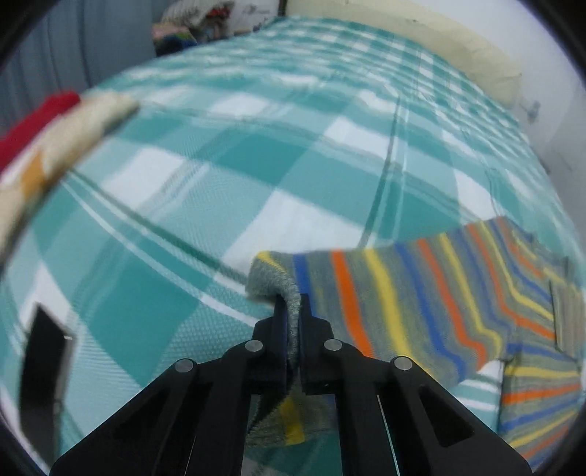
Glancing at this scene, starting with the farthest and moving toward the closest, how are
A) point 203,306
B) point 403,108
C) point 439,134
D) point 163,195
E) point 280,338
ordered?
point 403,108 > point 439,134 > point 163,195 > point 203,306 > point 280,338

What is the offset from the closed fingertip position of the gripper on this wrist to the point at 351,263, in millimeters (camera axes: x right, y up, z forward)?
(42, 21, 18)

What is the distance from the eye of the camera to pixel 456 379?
0.105 meters

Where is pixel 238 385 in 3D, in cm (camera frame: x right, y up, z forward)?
(-1.5, -4.2, 5.7)

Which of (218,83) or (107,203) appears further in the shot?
(218,83)

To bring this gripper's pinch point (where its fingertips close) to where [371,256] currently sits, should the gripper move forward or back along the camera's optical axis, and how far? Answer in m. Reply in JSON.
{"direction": "forward", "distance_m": 0.022}

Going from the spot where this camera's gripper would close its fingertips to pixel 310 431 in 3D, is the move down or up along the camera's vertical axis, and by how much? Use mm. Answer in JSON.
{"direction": "down", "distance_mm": 66}

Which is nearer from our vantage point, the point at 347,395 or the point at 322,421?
the point at 347,395

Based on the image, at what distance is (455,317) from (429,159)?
0.209 m

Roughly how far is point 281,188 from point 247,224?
45 mm

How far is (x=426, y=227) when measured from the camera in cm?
17.5

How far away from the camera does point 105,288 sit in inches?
4.76

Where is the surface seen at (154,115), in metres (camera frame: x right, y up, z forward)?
(-0.204, 0.194, 0.258)

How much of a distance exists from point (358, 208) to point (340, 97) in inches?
10.19

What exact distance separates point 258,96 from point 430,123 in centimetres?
32.0

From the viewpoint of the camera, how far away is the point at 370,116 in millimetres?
286

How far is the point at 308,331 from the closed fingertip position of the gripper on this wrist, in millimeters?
45

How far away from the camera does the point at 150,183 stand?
178 mm

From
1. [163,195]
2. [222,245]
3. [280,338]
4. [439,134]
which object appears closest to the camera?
[280,338]

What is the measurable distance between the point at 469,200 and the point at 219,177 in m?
0.280

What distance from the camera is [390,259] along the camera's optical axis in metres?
0.153

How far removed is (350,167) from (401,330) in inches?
6.04

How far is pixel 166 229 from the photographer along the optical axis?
0.153 m

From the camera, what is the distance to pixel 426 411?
0.151ft

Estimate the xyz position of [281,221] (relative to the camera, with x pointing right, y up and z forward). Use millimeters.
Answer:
(-6, 16, 164)

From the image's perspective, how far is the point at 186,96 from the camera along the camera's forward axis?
29.6 cm

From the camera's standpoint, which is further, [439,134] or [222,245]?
[439,134]
